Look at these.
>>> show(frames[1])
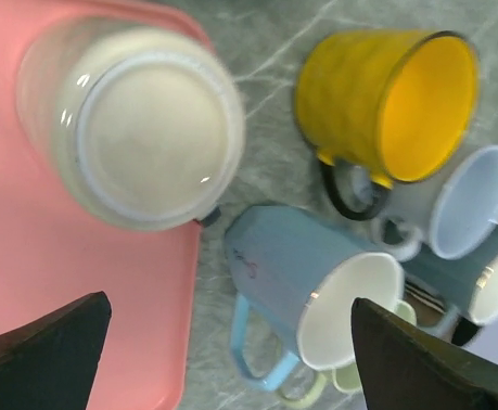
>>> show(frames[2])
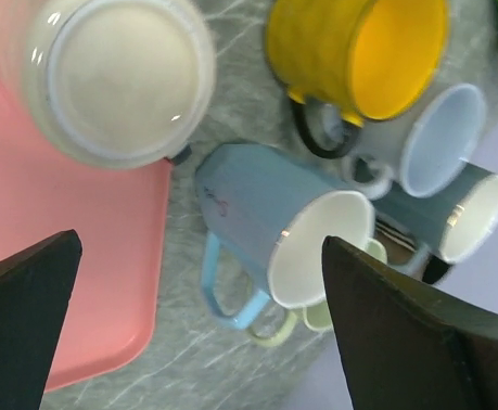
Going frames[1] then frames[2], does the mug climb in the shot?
Yes.
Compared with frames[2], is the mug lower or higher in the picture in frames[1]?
Lower.
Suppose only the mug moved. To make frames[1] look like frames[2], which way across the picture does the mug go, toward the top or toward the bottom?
Toward the top.
